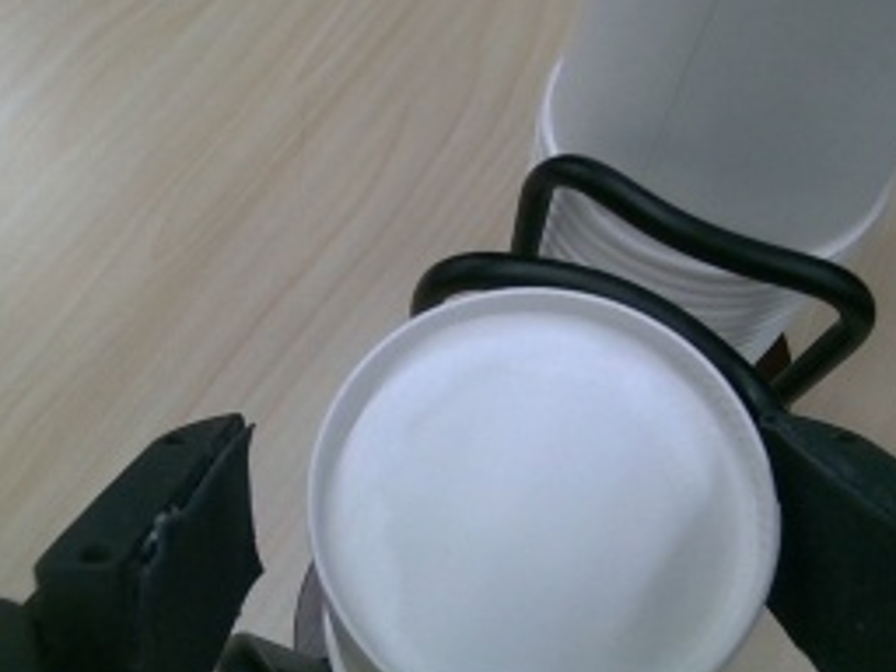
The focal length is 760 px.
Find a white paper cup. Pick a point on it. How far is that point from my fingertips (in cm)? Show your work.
Where the fingertips would meet: at (493, 464), depth ≈ 11.4 cm
White paper cup: at (544, 502), depth ≈ 9.4 cm
Forward = object depth - fingertip depth = 9.4 - 11.4 = -2.0 cm
Right of the fingertips ≈ 0.5 cm
Down from the fingertips ≈ 0.3 cm
Total distance = √(forward² + right² + down²) = √((-2.0)² + 0.5² + 0.3²) = 2.1 cm
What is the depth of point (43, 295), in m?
0.28
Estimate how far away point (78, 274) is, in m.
0.28
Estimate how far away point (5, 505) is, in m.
0.25
